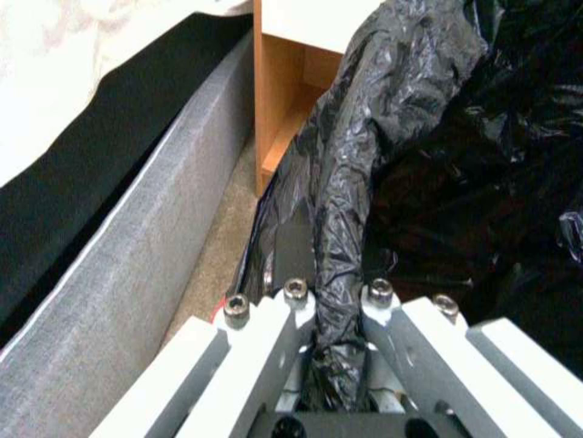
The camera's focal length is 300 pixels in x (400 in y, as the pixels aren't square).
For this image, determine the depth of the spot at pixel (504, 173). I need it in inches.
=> approximately 7 inches
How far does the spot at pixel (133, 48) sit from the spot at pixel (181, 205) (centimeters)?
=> approximately 21 centimeters
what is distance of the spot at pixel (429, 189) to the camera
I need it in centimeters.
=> approximately 19 centimeters
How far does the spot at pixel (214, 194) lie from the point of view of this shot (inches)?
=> approximately 24 inches
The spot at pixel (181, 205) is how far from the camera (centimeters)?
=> approximately 47 centimeters
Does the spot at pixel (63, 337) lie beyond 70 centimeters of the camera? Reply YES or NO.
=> NO
